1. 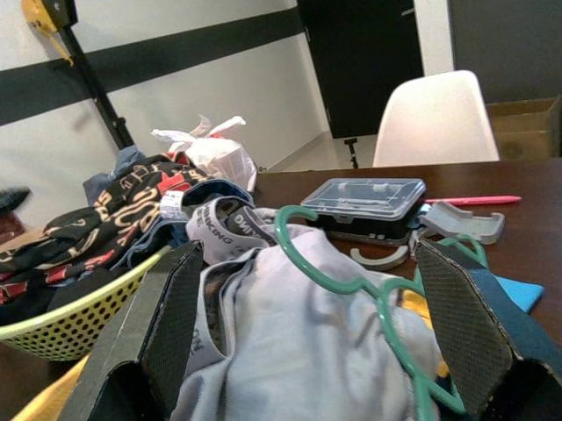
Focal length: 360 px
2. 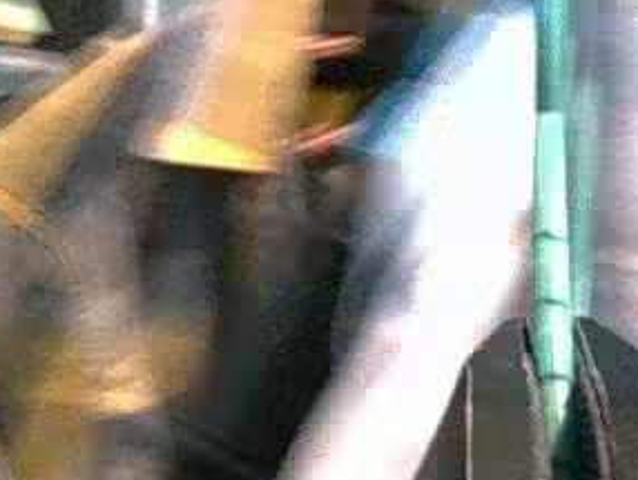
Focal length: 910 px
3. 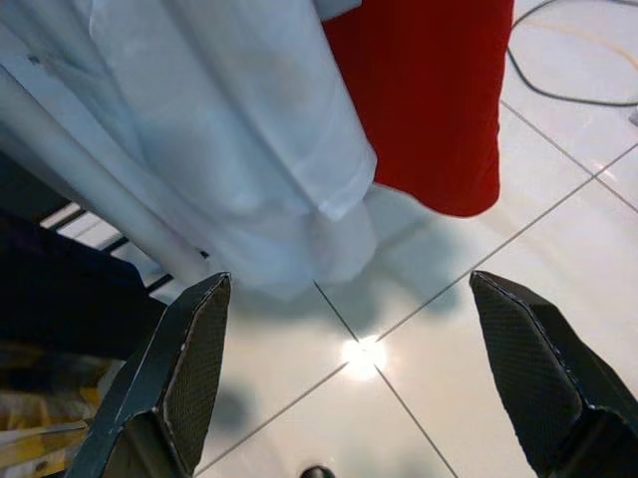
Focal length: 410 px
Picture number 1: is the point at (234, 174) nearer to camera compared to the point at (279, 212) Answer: No
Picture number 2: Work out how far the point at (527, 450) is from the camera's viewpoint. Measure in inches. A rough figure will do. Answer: I'd say 3 in.
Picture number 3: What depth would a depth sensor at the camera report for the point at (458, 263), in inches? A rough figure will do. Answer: It's about 30 in away.
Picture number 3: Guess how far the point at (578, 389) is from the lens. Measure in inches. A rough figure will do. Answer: 3 in, roughly.
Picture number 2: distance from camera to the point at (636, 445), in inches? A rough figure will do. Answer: Maybe 3 in.
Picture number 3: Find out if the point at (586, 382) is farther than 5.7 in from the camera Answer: No
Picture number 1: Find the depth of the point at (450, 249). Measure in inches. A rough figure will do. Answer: About 4 in from the camera.
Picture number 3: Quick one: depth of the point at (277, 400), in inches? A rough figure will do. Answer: Looks like 27 in.
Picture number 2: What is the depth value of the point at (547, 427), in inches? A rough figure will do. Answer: That's 3 in.
